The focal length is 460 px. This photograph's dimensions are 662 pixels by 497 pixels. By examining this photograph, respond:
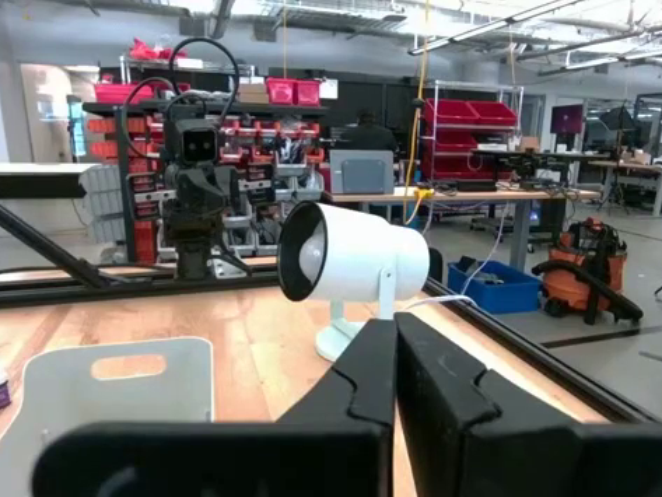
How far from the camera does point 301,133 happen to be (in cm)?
229.3

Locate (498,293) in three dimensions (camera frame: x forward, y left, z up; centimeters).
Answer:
(274.3, -103.3, -27.5)

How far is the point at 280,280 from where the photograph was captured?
519 millimetres

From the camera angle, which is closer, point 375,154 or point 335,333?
point 335,333

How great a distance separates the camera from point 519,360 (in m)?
0.526

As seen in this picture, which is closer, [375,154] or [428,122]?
[375,154]

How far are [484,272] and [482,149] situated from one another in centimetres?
179.7

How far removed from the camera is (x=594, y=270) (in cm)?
262.6

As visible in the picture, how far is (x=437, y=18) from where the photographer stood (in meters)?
4.745

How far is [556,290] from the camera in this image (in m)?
2.687

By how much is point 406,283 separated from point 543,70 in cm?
542.5

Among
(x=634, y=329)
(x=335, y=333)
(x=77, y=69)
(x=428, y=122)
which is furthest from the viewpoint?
(x=77, y=69)

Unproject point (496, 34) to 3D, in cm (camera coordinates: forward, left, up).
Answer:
(485.8, -180.0, 233.1)

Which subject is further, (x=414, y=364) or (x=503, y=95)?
(x=503, y=95)

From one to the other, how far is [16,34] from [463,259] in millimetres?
4725

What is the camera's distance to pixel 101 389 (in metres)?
0.371

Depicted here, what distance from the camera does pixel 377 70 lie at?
16.373 feet

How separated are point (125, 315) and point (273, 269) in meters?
0.254

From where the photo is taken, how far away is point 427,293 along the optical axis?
0.750 m

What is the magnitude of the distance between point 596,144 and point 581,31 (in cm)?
124.4

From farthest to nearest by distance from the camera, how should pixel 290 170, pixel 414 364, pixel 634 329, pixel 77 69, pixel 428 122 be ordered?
pixel 77 69 → pixel 428 122 → pixel 634 329 → pixel 290 170 → pixel 414 364

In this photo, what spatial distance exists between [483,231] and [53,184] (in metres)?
3.828

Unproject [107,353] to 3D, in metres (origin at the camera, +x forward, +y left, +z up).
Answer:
(0.379, 0.184, -0.086)
